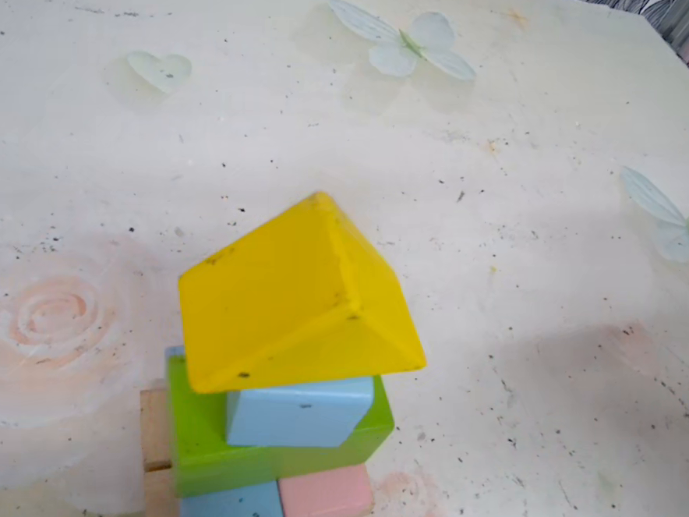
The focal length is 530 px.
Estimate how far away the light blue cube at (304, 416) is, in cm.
12.1
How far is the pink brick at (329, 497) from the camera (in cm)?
16.9
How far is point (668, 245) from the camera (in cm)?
35.4
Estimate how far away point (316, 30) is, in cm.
35.9
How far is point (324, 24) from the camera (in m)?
0.37
